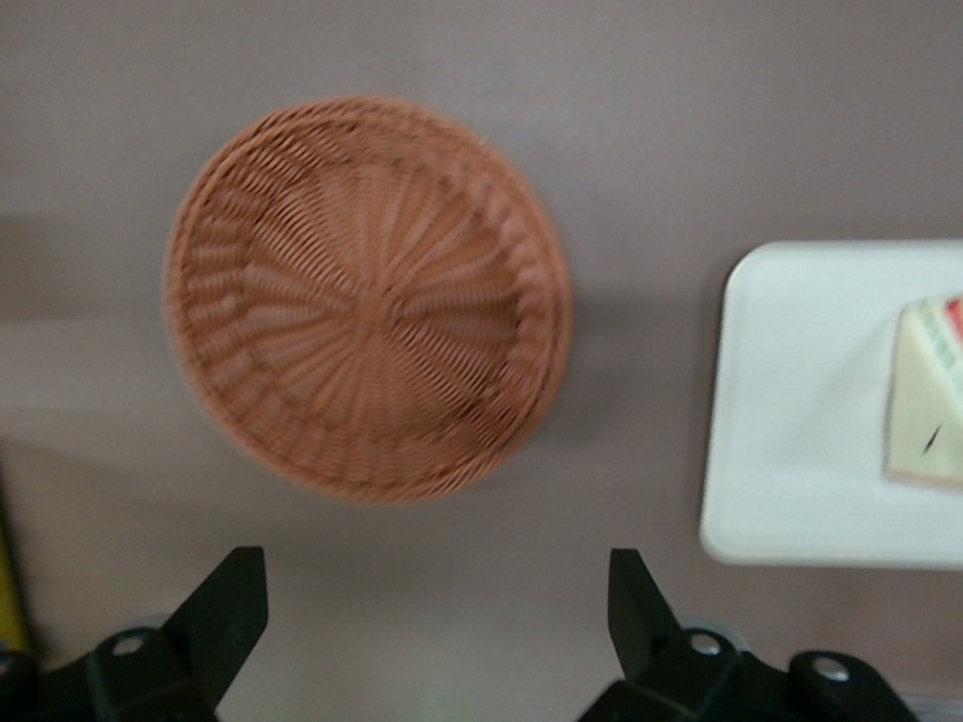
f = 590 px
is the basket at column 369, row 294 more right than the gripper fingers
no
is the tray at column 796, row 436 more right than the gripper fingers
yes
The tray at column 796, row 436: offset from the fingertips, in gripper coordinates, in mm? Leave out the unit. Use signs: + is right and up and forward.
[+267, -54, +302]
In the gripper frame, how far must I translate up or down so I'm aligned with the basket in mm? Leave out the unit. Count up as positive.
+61
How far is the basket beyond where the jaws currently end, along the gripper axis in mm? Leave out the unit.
301
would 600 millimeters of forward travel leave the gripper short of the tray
no
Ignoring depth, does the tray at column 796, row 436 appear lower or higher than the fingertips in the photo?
higher
